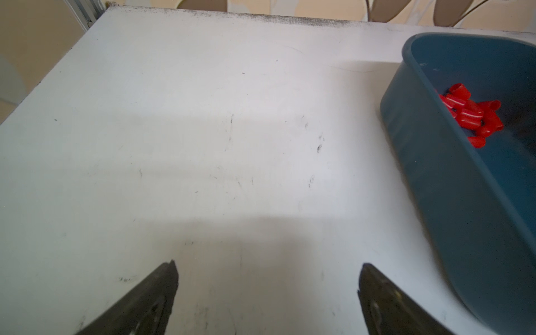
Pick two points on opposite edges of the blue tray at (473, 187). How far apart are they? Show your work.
Physical size: about 21.9 cm
Edge pixels: (458, 34), (458, 294)
Apparent size = 294 - 34 = 260 px
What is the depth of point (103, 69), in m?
0.240
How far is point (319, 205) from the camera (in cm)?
15.9
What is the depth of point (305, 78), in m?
0.246
